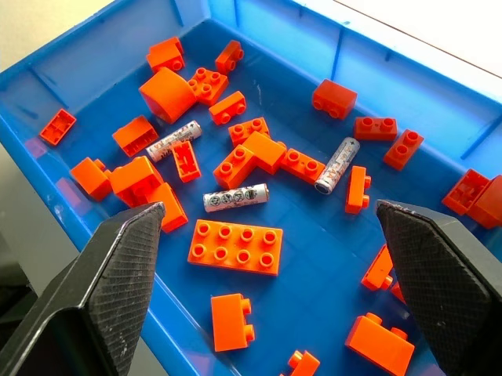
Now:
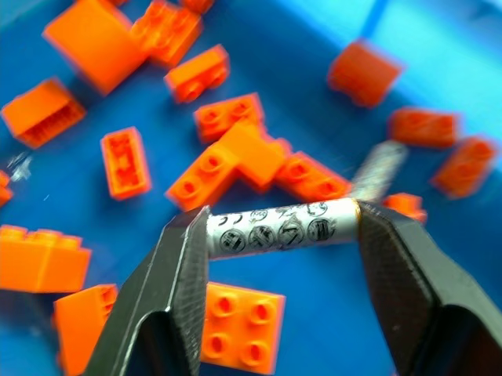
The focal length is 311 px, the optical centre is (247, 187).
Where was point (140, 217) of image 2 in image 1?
[195, 192]
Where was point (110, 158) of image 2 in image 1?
[177, 157]
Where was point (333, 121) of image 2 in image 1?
[316, 128]
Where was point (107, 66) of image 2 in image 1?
[175, 105]
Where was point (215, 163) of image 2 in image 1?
[242, 153]
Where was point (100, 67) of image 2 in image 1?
[170, 106]
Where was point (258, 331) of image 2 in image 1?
[268, 248]
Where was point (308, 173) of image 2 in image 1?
[300, 158]
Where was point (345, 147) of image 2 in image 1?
[324, 143]
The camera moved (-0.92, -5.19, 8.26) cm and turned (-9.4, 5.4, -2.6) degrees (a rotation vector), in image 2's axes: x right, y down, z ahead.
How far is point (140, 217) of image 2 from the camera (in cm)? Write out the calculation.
In image 1: (195, 192)
Lens distortion: small
With the camera's turn undone = (195, 192) rotated by (9.4, -5.4, 2.6) degrees = (164, 137)
Parallax in y = 137 − 217 = -80 px
Pixels from centre = 137 − 187 = -50 px
Depth = (focal length × move down − pixels from centre × move ahead) / parallax = (311 × (-5.19) − (-50) × 8.26) / (-80) = (-1614.09 − (-413)) / (-80) = -1201.09 / (-80) = 15.0 cm
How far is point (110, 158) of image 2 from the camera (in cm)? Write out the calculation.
In image 1: (177, 157)
Lens distortion: small
With the camera's turn undone = (177, 157) rotated by (9.4, -5.4, 2.6) degrees = (145, 99)
Parallax in y = 99 − 158 = -59 px
Pixels from centre = 99 − 187 = -88 px
Depth = (focal length × move down − pixels from centre × move ahead) / parallax = (311 × (-5.19) − (-88) × 8.26) / (-59) = (-1614.09 − (-726.88)) / (-59) = -887.21 / (-59) = 15.0 cm
